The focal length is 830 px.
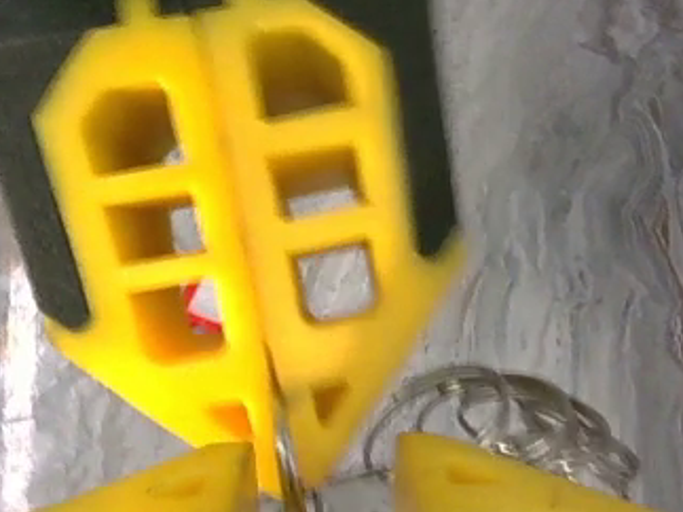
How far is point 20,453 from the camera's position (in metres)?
0.277

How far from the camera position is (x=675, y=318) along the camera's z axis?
30.2 centimetres

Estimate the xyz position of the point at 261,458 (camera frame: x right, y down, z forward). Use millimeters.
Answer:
(-10, 24, 104)

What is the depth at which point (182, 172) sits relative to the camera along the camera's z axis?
91mm

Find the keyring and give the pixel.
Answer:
(284, 458)

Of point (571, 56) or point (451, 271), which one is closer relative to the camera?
point (451, 271)

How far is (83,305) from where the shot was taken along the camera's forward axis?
9.6 cm

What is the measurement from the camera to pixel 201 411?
10.1cm

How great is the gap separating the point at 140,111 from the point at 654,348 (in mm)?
248

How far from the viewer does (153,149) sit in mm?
104

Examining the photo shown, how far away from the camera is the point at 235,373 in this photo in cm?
9.9

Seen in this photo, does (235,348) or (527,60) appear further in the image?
(527,60)

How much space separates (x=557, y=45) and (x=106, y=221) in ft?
0.972

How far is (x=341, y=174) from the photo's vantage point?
0.097m

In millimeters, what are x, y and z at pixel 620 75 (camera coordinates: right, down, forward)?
(117, -76, 344)

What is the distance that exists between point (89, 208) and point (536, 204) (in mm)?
250

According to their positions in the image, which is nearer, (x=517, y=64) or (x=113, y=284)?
(x=113, y=284)

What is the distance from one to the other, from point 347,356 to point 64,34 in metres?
0.049
